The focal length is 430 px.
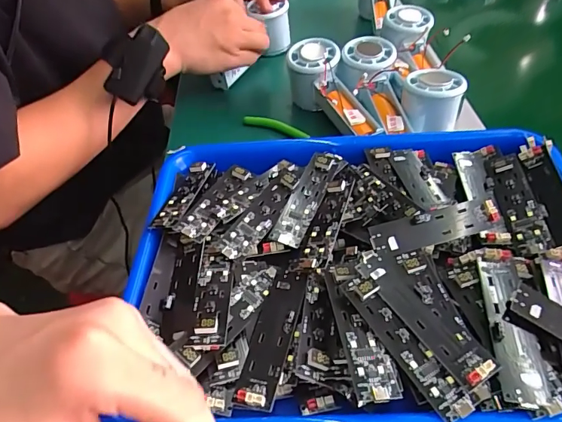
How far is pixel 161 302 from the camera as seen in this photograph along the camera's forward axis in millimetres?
290

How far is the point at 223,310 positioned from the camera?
0.270 m

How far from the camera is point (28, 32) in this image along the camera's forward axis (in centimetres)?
44.8

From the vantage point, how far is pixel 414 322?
0.246 meters

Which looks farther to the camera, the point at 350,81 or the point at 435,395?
the point at 350,81

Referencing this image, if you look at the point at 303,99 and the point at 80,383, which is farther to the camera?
the point at 303,99

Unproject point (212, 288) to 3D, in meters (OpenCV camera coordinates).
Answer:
(-0.045, 0.051, 0.282)

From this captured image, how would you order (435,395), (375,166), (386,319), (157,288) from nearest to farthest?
(435,395) < (386,319) < (157,288) < (375,166)

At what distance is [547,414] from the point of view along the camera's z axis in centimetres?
21.4

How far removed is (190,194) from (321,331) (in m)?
0.158

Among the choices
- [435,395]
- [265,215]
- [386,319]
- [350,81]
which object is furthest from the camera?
[350,81]

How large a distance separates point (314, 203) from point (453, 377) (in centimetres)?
15.7

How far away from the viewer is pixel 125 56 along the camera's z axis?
414 millimetres

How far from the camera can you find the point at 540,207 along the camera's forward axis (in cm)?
31.3

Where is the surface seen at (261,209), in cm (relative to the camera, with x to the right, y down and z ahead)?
(-1.5, -0.1, 32.8)

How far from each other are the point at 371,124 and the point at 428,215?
0.515ft

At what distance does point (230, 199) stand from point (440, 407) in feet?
0.659

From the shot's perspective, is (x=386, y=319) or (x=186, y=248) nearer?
(x=386, y=319)

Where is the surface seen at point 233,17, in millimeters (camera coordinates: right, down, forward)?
(-53, -214, 480)

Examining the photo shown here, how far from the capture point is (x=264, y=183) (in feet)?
1.153

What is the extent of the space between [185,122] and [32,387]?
0.464 m

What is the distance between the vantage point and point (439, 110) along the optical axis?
1.383ft

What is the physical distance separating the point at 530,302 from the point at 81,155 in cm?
40.9
